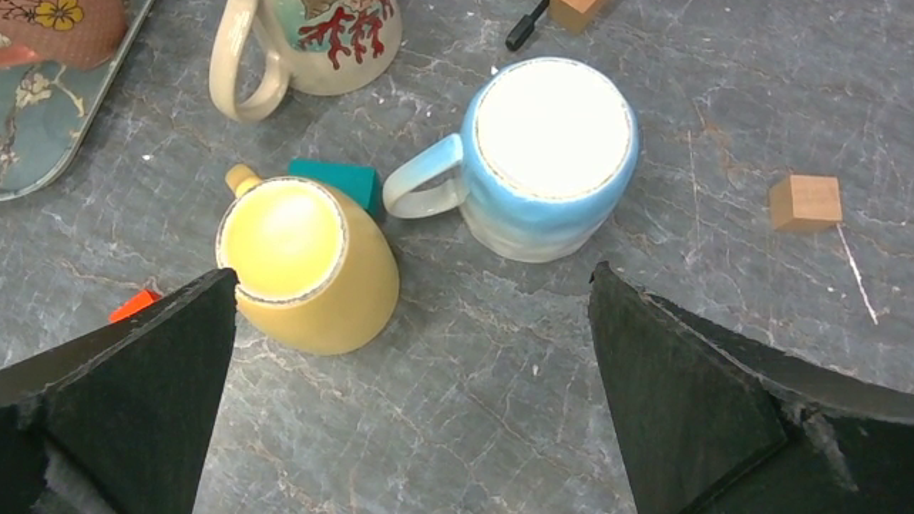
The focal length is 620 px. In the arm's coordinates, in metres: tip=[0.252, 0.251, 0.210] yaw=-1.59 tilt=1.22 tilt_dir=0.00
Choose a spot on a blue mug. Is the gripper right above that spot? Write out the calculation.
Blue mug: at (553, 151)
Spot straight below the gripper: (435, 362)
Offset right in the image ≈ 0.055 m
Offset up in the image ≈ 0.083 m
Image right, in the arm's axes = (cos(yaw), sin(yaw)) = (cos(-1.59), sin(-1.59)) = (-0.019, -1.000)
Image up, in the arm's axes = (-sin(yaw), cos(yaw)) = (1.000, -0.019)
Move = offset right × image right + offset up × image up = 0.055 × (-0.019, -1.000) + 0.083 × (1.000, -0.019) = (0.082, -0.057) m
Target = tip + move = (0.252, 0.251) + (0.082, -0.057) = (0.334, 0.194) m
Distance to move = √(0.082² + (-0.057)²) = 0.100 m
Lined up (within 0.02 m)? 0.100 ≥ 0.02, so no
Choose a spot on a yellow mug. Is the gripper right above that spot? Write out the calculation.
Yellow mug: at (308, 265)
Spot straight below the gripper: (435, 362)
Offset right in the image ≈ -0.050 m
Offset up in the image ≈ 0.029 m
Image right, in the arm's axes = (cos(yaw), sin(yaw)) = (cos(-1.59), sin(-1.59)) = (-0.019, -1.000)
Image up, in the arm's axes = (-sin(yaw), cos(yaw)) = (1.000, -0.019)
Move = offset right × image right + offset up × image up = -0.050 × (-0.019, -1.000) + 0.029 × (1.000, -0.019) = (0.030, 0.049) m
Target = tip + move = (0.252, 0.251) + (0.030, 0.049) = (0.282, 0.300) m
Distance to move = √(0.030² + 0.049²) = 0.057 m
Lined up (within 0.02 m)? 0.057 ≥ 0.02, so no
